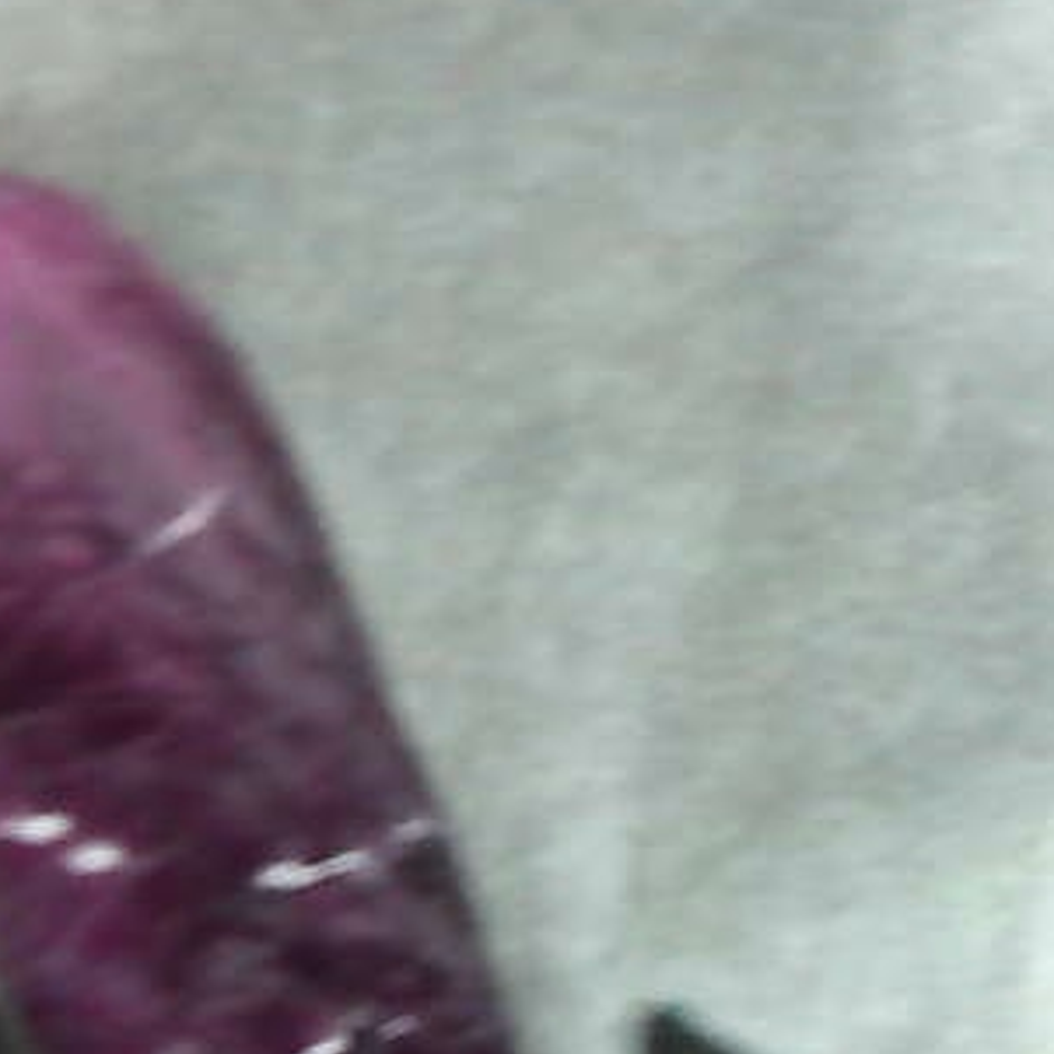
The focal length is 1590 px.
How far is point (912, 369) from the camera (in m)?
0.16
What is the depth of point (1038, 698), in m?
0.16
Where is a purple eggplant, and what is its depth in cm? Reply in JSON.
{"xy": [47, 551], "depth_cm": 10.9}
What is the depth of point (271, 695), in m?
0.11
